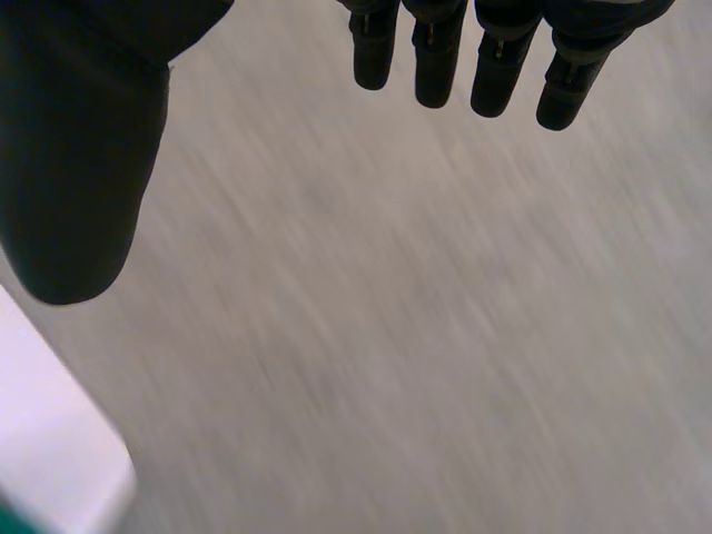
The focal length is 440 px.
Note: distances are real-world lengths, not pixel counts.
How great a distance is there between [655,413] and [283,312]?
61.1cm

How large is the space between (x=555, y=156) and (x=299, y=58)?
39.3cm

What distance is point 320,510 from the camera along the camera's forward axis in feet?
2.091

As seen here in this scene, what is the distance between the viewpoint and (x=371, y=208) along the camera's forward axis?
61.5 cm

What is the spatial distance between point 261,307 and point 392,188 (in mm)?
245

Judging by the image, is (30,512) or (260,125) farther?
(260,125)

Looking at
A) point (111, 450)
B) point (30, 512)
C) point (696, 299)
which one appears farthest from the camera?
point (696, 299)

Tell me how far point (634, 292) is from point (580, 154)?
0.231 meters

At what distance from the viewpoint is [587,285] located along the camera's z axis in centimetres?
66.5

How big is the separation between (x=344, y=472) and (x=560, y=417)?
0.342 metres

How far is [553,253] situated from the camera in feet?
2.146

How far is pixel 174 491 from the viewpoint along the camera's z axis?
0.609 m

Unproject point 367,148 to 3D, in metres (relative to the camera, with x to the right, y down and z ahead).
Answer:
(0.022, -0.159, 0.608)

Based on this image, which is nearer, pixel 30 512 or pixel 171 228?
pixel 30 512

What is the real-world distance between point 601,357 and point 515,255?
0.217 metres

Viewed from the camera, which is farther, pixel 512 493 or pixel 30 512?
pixel 512 493

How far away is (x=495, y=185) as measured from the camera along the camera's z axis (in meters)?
0.636

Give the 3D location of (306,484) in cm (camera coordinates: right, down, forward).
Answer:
(-6.6, 32.1, 63.2)

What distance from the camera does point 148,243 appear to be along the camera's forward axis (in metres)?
0.580

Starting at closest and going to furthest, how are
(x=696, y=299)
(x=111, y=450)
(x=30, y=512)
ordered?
1. (x=30, y=512)
2. (x=111, y=450)
3. (x=696, y=299)

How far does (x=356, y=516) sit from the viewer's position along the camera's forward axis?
0.645 m

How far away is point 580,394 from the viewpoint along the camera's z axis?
0.675m

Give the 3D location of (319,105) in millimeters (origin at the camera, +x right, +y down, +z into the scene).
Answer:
(-44, -215, 596)
